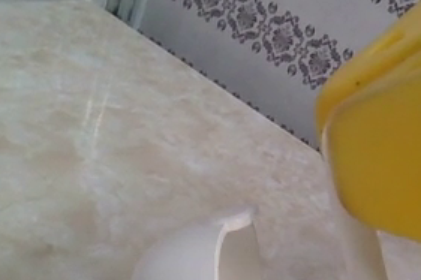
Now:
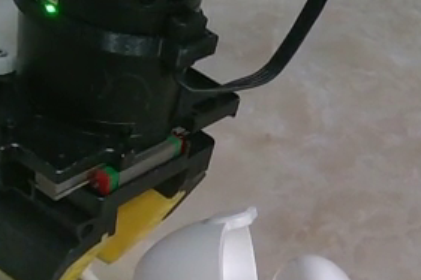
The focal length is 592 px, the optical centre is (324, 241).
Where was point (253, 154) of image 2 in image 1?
[32, 267]
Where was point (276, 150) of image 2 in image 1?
[57, 262]
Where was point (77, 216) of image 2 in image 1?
moved
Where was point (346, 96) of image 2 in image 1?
[137, 204]
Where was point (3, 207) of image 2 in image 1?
out of view
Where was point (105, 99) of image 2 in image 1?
moved
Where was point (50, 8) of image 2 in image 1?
moved
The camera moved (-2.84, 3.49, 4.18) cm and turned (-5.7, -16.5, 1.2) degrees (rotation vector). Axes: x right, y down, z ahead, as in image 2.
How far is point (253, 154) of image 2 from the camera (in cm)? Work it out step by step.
Same point in image 1: (32, 267)
Lens distortion: small
With the camera's turn undone = (32, 267) rotated by (5.7, 16.5, -1.2) degrees = (222, 212)
Parallax in y = 212 - 154 = 58 px
Pixels from centre = 212 - 241 = -29 px
Depth = (focal length * move down - pixels from centre * move ahead) / parallax = (592 * 3.49 - (-29) * 4.18) / 58 = (2066.08 - (-121.22)) / 58 = 2187.3 / 58 = 37.7 cm
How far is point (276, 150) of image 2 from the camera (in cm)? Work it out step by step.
Same point in image 1: (57, 262)
Lens distortion: small
With the camera's turn undone = (57, 262) rotated by (5.7, 16.5, -1.2) degrees = (243, 207)
Parallax in y = 207 - 150 = 57 px
Pixels from centre = 207 - 241 = -34 px
Depth = (focal length * move down - pixels from centre * move ahead) / parallax = (592 * 3.49 - (-34) * 4.18) / 57 = (2066.08 - (-142.12)) / 57 = 2208.2 / 57 = 38.7 cm
